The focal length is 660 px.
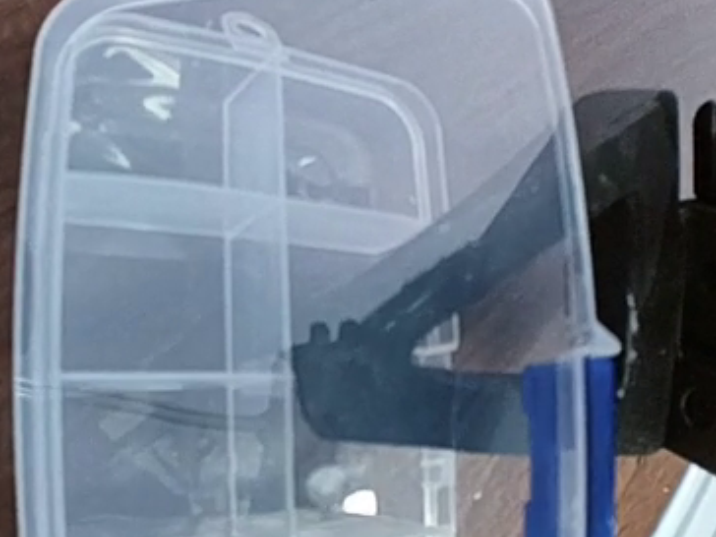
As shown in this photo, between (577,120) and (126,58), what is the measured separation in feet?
0.245

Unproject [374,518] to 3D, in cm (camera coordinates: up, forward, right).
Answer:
(-4.5, 11.3, 0.4)

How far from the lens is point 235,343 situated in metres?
0.105

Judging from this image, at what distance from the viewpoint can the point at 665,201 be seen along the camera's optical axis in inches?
4.22

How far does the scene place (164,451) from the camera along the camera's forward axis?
0.096 meters

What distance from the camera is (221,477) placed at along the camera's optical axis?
3.94 inches

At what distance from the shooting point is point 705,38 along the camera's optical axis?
26.9 cm

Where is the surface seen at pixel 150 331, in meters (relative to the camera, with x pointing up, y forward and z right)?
(-0.009, 0.098, -0.032)

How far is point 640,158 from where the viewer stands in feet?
0.333

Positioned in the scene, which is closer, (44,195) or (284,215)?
(44,195)

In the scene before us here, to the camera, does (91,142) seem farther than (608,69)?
No

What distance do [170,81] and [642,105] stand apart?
0.257ft

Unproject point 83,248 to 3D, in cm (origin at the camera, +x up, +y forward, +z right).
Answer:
(0.4, 9.5, -4.1)

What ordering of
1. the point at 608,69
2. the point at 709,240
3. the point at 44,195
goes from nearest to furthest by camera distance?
1. the point at 44,195
2. the point at 709,240
3. the point at 608,69

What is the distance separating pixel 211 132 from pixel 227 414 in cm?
4.7

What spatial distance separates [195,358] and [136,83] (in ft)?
0.154

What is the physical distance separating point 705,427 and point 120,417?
103mm

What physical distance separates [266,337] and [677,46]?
227 mm

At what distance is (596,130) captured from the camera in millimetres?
99

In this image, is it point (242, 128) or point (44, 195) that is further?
point (242, 128)

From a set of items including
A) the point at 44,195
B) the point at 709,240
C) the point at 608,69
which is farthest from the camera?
the point at 608,69

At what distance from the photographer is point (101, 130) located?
0.099 metres

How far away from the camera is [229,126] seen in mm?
112
